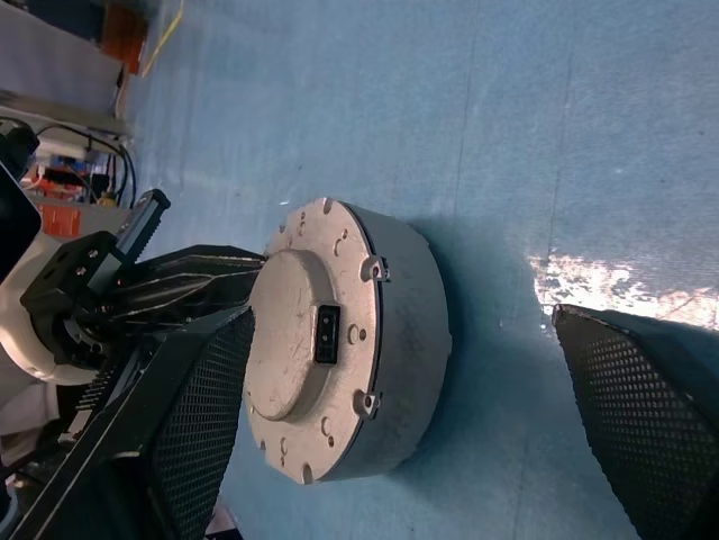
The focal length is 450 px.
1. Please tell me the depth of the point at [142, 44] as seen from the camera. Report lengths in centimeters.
86.3 centimeters.
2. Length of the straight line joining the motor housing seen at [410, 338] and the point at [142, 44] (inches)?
38.2 inches.
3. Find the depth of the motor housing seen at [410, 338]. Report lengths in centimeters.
12.6 centimeters.
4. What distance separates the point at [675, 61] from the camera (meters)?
0.101 meters.
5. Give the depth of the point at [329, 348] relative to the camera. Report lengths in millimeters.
132 millimeters.
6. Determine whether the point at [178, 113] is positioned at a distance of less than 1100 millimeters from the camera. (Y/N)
Y.
